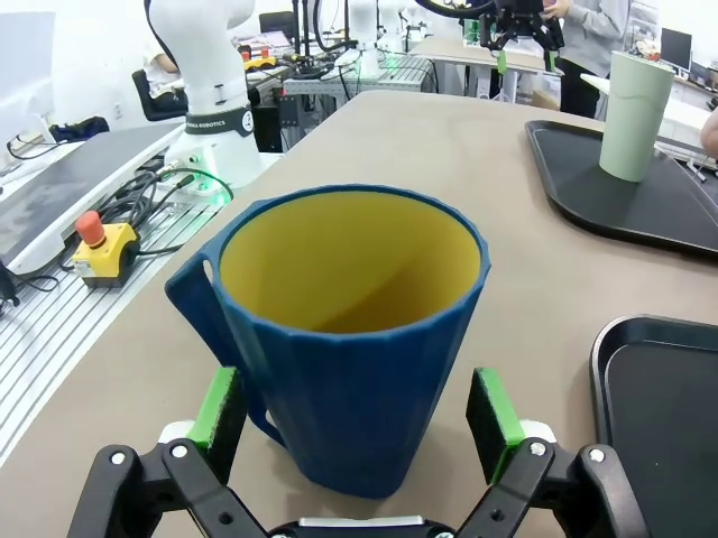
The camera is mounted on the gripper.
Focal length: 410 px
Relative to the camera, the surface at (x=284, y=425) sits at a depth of 130 mm.
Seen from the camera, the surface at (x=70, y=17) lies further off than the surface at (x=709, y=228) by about 1472 mm.
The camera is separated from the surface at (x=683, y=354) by 214 mm.
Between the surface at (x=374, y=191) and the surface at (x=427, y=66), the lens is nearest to the surface at (x=374, y=191).
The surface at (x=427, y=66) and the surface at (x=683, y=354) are 1989 mm apart.
